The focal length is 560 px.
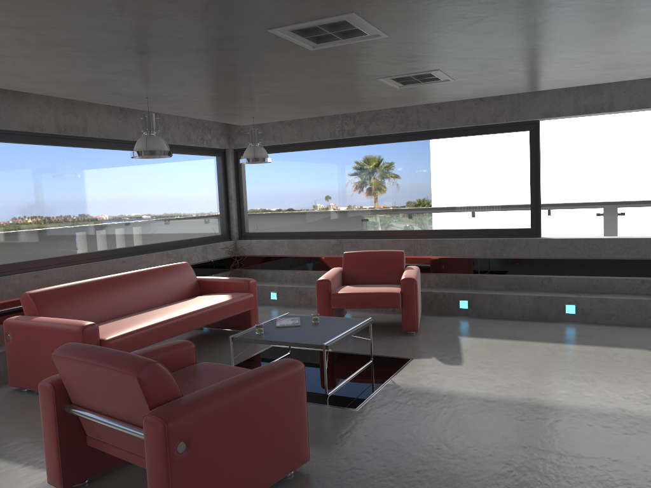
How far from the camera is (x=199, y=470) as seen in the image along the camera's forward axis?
2.70m

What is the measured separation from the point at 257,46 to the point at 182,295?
3.82m

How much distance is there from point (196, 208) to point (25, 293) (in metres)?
3.68

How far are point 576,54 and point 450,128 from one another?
3257mm

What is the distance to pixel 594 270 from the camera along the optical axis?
22.7 feet

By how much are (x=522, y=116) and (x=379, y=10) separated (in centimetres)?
456

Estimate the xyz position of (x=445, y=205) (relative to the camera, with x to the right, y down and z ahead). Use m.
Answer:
(1.67, -0.54, 7.85)

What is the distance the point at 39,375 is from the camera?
4.89m

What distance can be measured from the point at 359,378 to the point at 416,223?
3521mm

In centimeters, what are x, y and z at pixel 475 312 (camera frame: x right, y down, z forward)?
(192, 88, 722)

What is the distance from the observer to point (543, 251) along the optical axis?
7150 mm

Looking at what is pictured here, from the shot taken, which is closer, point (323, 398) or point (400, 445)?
point (400, 445)

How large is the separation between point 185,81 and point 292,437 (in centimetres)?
303

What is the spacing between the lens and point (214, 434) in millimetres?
2768

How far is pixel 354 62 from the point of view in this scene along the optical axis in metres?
4.32

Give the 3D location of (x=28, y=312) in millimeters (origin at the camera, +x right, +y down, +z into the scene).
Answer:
(-2728, 633, 5174)

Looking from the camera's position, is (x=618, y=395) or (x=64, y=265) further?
(x=64, y=265)

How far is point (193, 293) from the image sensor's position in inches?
274

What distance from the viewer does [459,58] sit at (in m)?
4.35

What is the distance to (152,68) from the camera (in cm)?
420

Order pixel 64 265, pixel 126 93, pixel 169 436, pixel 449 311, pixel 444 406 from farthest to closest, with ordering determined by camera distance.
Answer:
pixel 449 311
pixel 64 265
pixel 126 93
pixel 444 406
pixel 169 436

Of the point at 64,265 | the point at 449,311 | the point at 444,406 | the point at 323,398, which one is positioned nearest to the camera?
the point at 444,406

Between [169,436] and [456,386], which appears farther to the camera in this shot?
[456,386]
